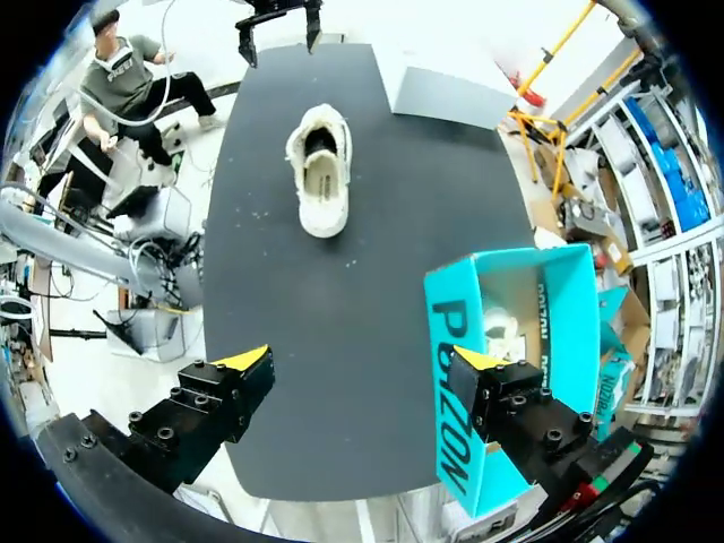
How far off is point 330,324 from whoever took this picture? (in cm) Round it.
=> about 36 cm
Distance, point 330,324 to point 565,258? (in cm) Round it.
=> about 45 cm
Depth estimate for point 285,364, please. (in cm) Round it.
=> about 34 cm
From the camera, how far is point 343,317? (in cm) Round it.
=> about 36 cm
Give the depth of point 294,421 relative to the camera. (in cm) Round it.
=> about 32 cm
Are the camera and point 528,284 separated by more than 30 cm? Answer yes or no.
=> yes
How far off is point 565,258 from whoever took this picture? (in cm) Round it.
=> about 34 cm
